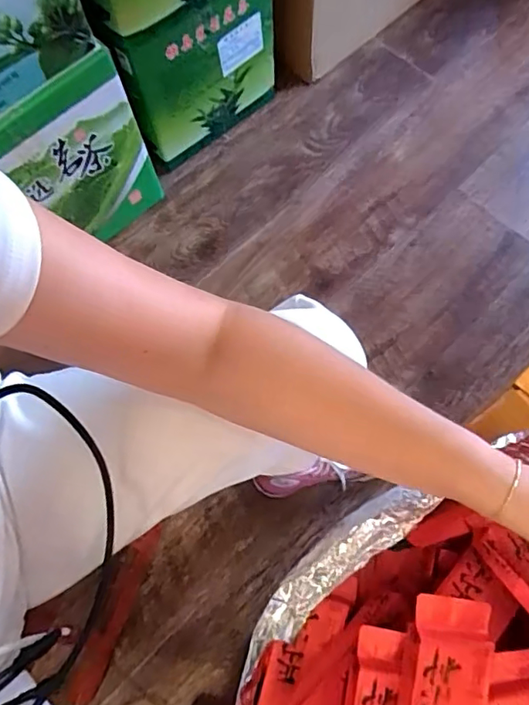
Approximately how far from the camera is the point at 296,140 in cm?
105.0

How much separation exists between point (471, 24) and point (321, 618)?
119.2 centimetres

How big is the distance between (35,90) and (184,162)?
1.152ft

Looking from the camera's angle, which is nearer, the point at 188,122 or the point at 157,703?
the point at 157,703

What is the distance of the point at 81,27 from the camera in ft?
2.378

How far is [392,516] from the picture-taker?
0.362 metres

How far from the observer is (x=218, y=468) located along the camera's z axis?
44.8 centimetres

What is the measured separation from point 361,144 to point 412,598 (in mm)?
852

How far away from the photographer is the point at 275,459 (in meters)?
0.446

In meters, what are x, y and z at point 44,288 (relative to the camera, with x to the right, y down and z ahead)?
(-0.117, -0.034, 0.298)

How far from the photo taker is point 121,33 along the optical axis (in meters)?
0.806

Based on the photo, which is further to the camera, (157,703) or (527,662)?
(157,703)

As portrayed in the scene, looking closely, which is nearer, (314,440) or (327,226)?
(314,440)

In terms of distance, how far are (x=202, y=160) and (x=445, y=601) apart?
2.938 feet

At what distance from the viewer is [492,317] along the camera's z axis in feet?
2.981

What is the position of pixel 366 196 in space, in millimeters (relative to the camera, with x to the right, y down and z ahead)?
(190, -287, 1000)

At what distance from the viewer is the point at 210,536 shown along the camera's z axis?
2.706 ft

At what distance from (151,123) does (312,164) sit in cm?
29.6

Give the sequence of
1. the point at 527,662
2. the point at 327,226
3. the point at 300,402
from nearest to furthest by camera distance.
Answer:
the point at 300,402
the point at 527,662
the point at 327,226

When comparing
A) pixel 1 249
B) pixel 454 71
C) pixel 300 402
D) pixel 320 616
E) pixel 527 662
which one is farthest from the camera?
pixel 454 71

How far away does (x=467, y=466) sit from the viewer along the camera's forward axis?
307 millimetres

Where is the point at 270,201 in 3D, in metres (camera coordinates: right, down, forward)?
(0.014, -0.278, 1.010)

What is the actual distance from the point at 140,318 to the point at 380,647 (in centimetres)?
29.2
